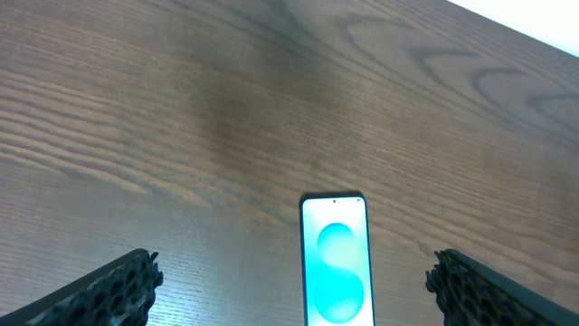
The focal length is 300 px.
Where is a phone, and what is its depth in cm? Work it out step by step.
Position in the image: (336, 268)
Edge pixels: (302, 261), (369, 258)
Size in the image = sqrt((369 - 302)^2 + (261 - 258)^2) = 67 px
Physical size ≈ 7.4 cm
Distance from the camera = focal length * physical size / size in the image = 300 * 7.4 / 67 = 33.1 cm
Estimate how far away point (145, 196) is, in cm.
28.2
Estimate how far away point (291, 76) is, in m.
0.338
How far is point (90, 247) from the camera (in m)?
0.264
